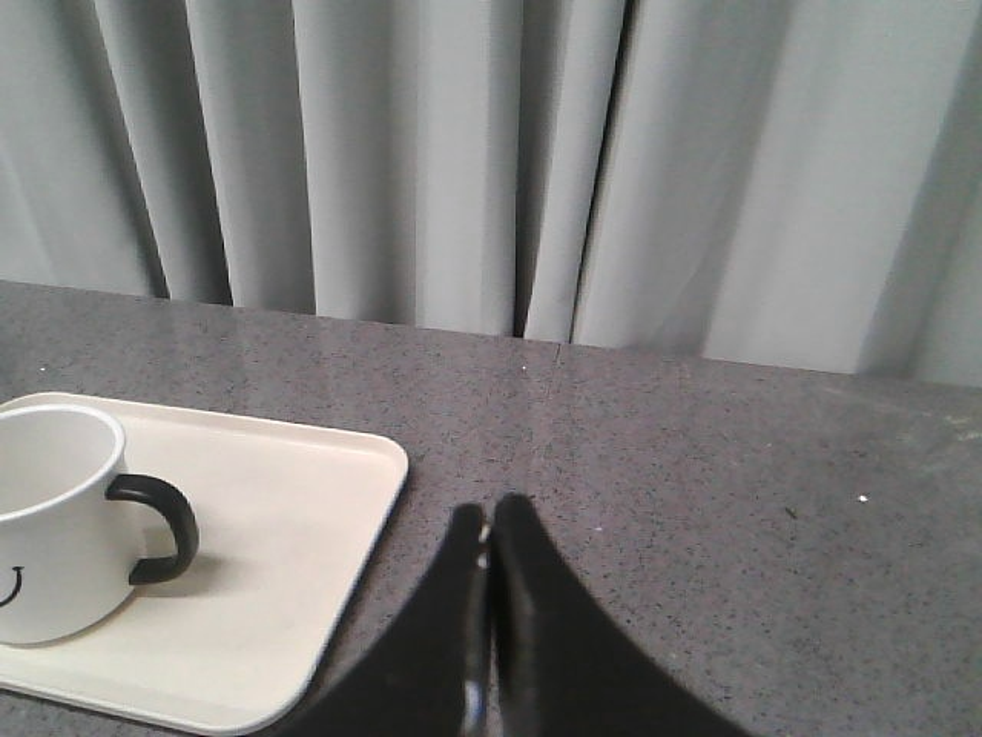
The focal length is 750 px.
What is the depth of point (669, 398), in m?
0.59
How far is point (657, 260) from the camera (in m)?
0.63
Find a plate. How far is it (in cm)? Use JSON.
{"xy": [292, 614], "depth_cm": 39.6}
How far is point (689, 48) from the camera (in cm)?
53.8
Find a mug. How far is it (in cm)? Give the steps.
Position in the image: (56, 522)
Endpoints: (98, 410), (98, 621)
Size in the image = 621 - 410 = 211 px
True size ≈ 10.6 cm
Distance from the camera = focal length × true size / size in the image = 750 × 10.6 / 211 = 37.7 cm
